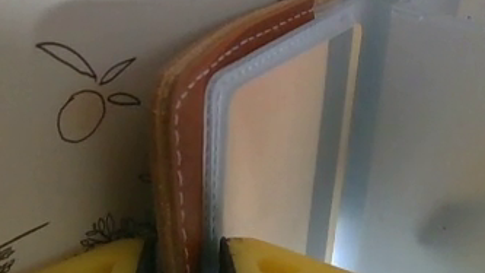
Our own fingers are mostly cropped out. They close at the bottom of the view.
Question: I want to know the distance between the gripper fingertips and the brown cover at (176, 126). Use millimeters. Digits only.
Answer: 28

